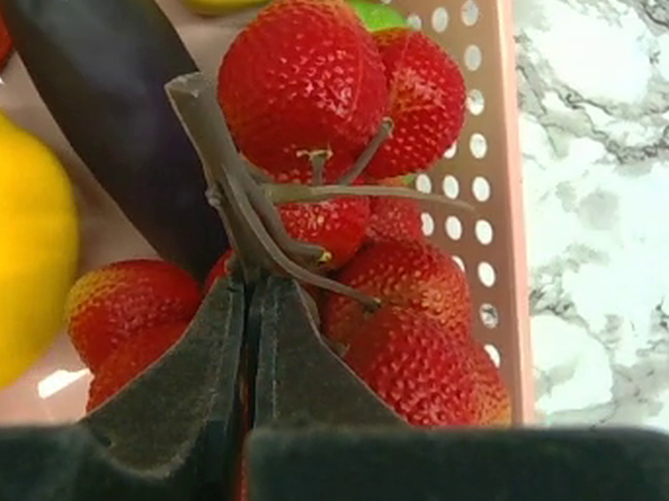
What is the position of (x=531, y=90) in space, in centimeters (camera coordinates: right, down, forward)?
(9.3, -7.6, 36.1)

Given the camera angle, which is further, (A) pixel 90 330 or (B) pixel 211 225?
(B) pixel 211 225

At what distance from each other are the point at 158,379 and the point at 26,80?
19.4 centimetres

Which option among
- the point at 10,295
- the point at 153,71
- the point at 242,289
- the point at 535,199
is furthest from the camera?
the point at 535,199

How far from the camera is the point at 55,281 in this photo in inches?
8.56

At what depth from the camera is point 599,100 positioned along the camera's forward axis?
0.382 meters

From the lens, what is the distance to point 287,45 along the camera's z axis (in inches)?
6.09

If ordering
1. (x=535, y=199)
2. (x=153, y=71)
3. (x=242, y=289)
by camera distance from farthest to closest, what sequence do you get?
(x=535, y=199)
(x=153, y=71)
(x=242, y=289)

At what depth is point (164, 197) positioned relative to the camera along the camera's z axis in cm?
23.2

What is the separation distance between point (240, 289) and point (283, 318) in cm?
2.0

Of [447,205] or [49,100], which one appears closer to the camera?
[49,100]

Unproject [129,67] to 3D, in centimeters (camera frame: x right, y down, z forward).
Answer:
(-6.2, -5.5, 22.5)

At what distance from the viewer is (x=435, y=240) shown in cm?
29.0

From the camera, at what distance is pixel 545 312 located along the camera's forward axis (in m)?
0.381

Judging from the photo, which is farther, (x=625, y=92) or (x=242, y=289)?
(x=625, y=92)

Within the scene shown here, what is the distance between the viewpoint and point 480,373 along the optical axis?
0.165 metres

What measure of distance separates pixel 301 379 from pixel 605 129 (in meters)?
0.333

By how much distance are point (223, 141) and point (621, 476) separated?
0.099 metres

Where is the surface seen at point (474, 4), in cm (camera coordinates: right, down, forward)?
(4.6, -8.2, 25.1)

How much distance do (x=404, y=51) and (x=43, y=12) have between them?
11.2 centimetres

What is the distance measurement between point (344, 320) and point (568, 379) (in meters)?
0.261

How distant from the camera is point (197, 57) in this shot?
279 millimetres

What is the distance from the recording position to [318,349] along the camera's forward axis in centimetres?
10.4
